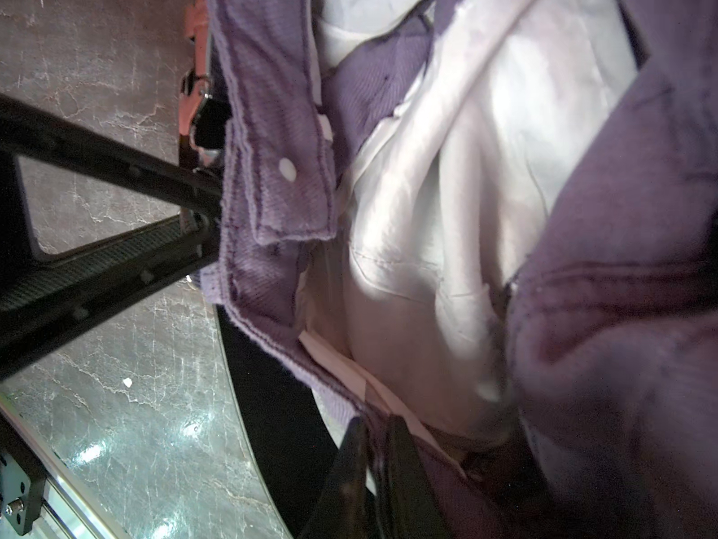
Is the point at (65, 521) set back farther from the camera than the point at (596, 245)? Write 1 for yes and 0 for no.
1
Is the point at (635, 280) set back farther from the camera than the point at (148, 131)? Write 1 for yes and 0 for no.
0
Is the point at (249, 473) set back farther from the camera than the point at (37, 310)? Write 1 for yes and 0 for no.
1
